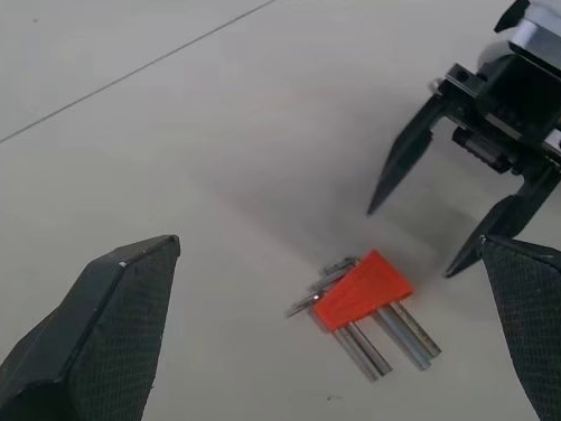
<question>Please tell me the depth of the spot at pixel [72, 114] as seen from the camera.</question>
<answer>approximately 11.7 inches</answer>
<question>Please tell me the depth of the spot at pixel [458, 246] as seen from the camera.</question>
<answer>approximately 9.7 inches</answer>
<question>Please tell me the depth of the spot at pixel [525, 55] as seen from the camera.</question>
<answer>approximately 7.7 inches</answer>
